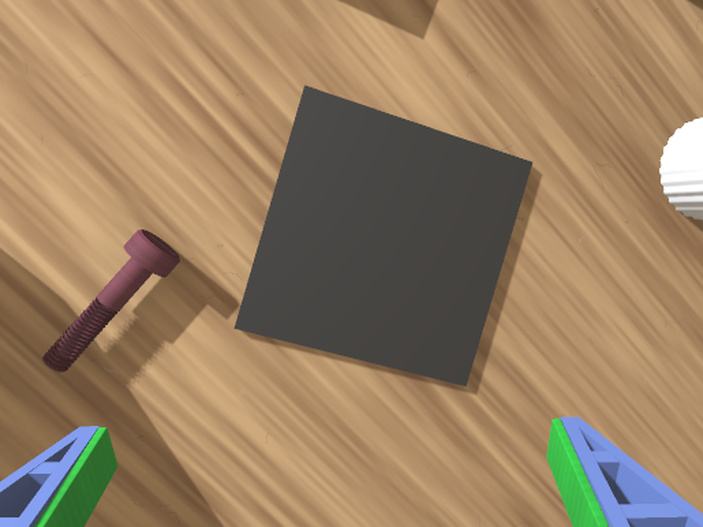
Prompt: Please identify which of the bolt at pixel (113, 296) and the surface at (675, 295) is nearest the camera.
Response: I'd say the bolt at pixel (113, 296).

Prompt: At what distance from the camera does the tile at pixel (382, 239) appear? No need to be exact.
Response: Maybe 178 mm.

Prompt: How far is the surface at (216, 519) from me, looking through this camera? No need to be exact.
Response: The camera is 185 mm from the surface at (216, 519).

